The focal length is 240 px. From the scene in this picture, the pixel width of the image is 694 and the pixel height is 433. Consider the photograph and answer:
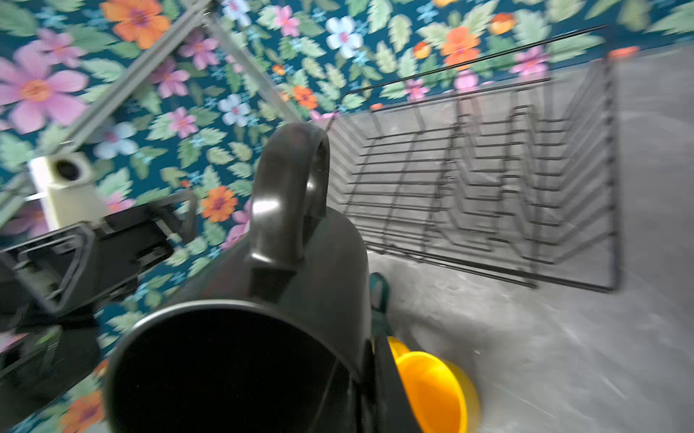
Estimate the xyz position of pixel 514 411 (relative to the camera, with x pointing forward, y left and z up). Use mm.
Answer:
(265, -165, -209)

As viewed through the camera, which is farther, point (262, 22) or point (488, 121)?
point (262, 22)

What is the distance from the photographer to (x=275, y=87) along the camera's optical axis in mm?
818

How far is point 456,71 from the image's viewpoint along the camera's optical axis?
0.551 metres

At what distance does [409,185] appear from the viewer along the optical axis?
487 millimetres

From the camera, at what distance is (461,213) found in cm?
40.4

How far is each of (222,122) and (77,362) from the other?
621 mm

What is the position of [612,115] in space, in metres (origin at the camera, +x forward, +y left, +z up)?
(0.361, -0.371, 0.130)

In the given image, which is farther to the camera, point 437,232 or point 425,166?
point 425,166

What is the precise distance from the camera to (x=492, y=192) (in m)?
0.396

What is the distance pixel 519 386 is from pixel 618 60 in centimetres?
51.7

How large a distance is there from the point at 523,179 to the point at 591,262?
0.139 metres

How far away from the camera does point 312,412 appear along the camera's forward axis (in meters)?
0.109

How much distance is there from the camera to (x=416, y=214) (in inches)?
17.65

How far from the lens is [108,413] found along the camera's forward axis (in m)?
0.067

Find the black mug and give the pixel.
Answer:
(270, 329)

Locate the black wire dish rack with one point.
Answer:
(488, 188)

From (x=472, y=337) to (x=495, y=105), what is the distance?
1.321 ft
